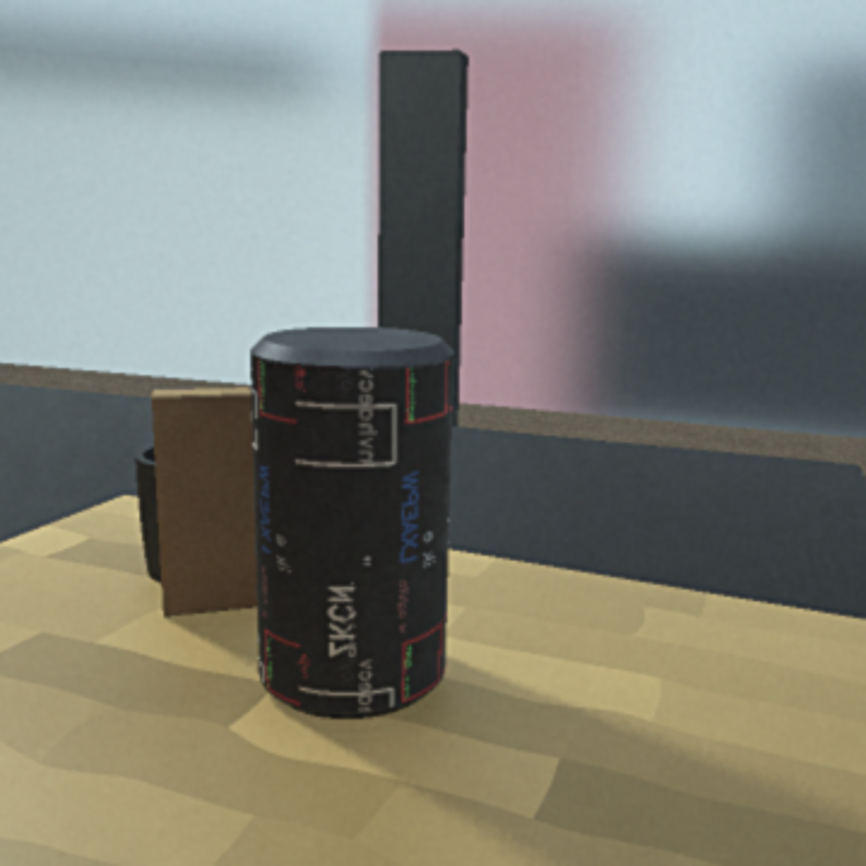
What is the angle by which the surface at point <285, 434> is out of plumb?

0 degrees

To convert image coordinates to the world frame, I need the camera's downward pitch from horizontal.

14 degrees

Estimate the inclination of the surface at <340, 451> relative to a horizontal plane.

90 degrees

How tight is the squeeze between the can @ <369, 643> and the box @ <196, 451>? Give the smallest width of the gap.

0.038 m

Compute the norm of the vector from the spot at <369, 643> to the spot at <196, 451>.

0.117 m

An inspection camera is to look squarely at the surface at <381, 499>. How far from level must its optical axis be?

0 degrees

